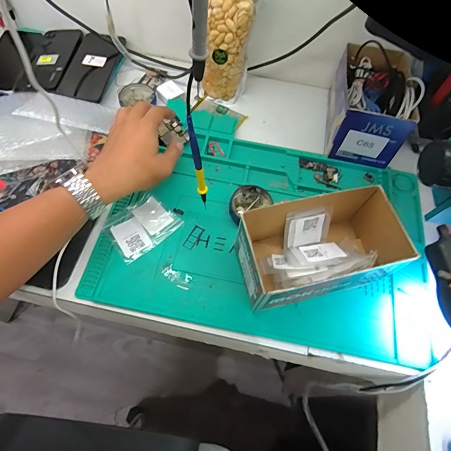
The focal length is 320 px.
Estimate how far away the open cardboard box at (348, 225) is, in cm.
40.1
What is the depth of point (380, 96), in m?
0.465
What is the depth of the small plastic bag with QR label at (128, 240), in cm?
43.7
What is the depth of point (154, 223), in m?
0.455
